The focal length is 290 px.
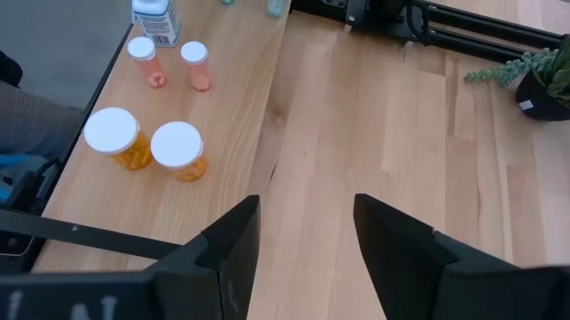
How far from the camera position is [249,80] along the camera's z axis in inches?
14.76

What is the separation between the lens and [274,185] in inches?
14.81

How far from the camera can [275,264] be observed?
34.3 centimetres

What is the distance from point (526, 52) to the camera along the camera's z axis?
445 mm

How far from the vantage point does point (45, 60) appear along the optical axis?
1.28m

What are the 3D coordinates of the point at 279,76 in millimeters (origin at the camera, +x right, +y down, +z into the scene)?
(-11, -120, 434)

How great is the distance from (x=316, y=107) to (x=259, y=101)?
0.10 metres

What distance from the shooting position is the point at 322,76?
0.44 m

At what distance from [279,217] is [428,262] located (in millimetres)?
307

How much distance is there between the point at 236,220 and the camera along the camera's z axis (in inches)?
3.17

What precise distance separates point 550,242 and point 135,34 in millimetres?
629

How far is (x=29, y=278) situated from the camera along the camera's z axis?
0.113ft

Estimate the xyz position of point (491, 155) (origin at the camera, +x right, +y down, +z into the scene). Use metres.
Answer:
(0.308, -0.002, 0.428)

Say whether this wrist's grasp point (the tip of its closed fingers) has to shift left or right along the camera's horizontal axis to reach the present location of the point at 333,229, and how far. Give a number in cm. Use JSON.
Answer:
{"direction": "right", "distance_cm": 4.9}

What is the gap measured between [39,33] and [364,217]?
1.80 metres

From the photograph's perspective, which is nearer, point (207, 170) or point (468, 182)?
point (207, 170)

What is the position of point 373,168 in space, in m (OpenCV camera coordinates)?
(0.121, 0.017, 0.400)

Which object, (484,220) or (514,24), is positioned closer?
(484,220)

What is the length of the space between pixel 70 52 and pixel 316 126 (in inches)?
56.35

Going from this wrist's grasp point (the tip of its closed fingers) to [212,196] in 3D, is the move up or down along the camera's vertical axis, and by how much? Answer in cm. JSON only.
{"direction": "down", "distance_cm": 2.5}

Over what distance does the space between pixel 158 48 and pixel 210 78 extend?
0.09 m

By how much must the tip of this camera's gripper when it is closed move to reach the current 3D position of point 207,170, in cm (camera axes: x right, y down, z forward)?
(-10.0, -0.3, 21.9)

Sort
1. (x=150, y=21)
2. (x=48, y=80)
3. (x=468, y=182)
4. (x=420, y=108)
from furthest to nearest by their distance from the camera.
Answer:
(x=48, y=80) → (x=420, y=108) → (x=468, y=182) → (x=150, y=21)

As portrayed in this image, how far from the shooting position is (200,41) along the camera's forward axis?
388mm

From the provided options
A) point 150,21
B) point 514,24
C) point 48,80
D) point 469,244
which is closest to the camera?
point 150,21

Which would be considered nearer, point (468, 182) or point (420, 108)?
point (468, 182)

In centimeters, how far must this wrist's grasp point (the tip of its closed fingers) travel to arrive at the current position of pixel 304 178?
27.5
